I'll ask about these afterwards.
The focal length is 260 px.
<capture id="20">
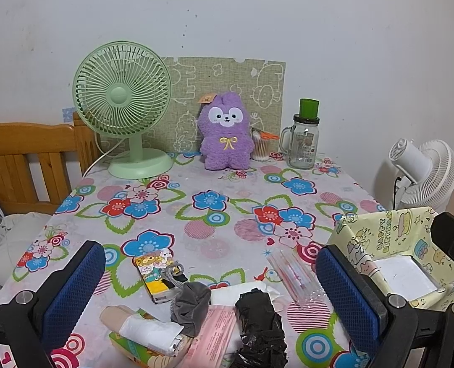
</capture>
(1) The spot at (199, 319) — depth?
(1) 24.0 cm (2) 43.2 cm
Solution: (1) 24.0 cm
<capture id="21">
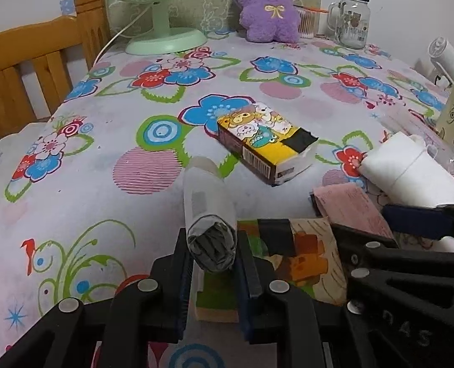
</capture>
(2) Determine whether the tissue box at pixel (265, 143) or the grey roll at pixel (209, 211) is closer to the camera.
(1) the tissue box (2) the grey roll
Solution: (2) the grey roll
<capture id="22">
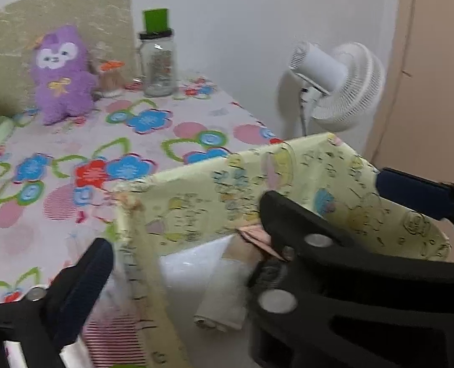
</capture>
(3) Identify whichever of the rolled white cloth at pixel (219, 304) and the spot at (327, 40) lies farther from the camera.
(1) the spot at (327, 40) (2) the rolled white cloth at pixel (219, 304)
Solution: (1) the spot at (327, 40)
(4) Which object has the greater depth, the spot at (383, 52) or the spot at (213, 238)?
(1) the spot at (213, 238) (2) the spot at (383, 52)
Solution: (2) the spot at (383, 52)
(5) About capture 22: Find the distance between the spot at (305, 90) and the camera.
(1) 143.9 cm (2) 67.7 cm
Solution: (2) 67.7 cm
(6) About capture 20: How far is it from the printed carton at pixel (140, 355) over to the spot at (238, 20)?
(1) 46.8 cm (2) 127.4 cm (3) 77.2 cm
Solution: (3) 77.2 cm
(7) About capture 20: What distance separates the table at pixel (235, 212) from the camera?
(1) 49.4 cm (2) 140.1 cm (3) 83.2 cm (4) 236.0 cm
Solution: (1) 49.4 cm
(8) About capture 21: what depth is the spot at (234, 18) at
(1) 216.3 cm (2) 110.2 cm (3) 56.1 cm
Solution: (3) 56.1 cm
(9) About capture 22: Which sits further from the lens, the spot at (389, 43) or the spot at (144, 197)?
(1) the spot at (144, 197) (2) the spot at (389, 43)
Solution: (2) the spot at (389, 43)
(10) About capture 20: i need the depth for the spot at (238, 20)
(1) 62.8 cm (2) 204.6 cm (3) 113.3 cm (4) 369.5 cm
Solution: (1) 62.8 cm
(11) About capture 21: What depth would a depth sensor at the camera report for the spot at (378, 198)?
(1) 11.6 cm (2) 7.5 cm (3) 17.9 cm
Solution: (3) 17.9 cm
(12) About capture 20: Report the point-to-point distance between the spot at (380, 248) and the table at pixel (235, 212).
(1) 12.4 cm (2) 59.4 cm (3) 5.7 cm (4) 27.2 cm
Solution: (4) 27.2 cm
